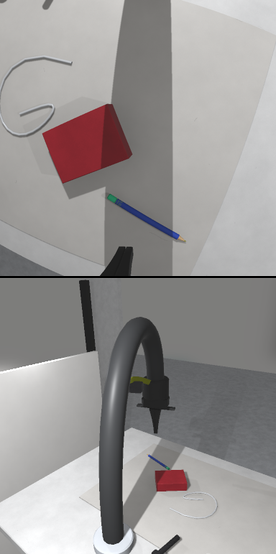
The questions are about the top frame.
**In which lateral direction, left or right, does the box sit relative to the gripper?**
Left

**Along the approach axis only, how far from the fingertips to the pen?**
4.7 inches

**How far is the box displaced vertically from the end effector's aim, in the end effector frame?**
Up: 2.6 inches

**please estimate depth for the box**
10.4 inches

